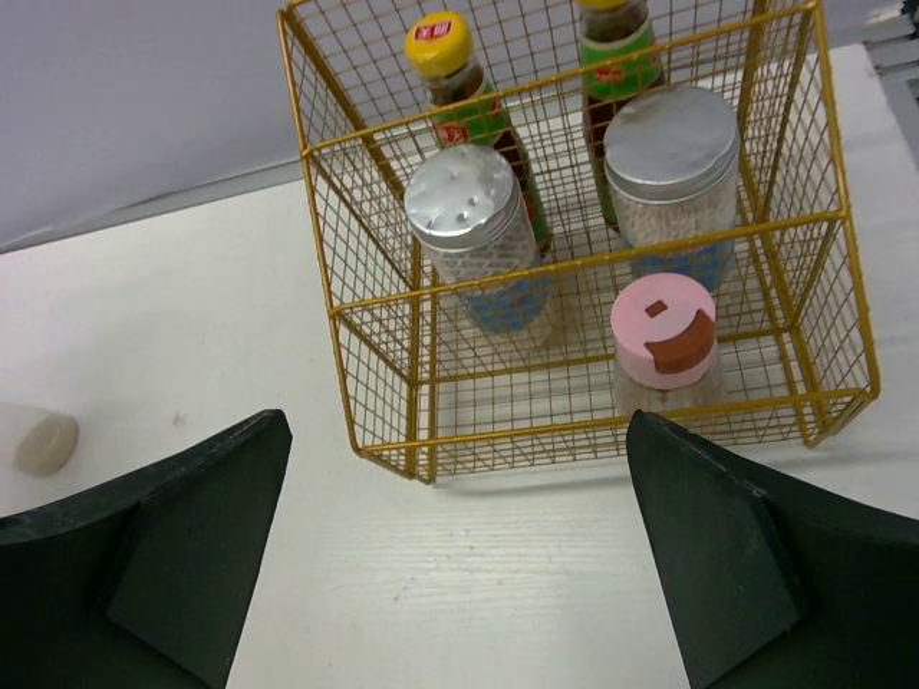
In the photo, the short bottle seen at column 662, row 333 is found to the right of the gripper.
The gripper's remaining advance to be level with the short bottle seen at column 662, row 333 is 0.088 m.
